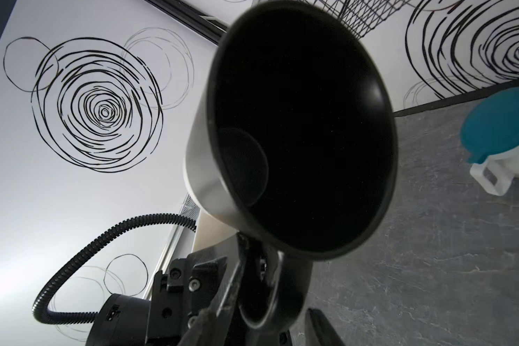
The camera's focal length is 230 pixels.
Q: Hey, can you tell whether the teal lid is left or right of the gripper in this picture?
A: left
B: right
A: B: right
Q: Along the horizontal axis, is the gripper to the left of the white container at column 506, row 165?
A: No
B: Yes
A: B: Yes
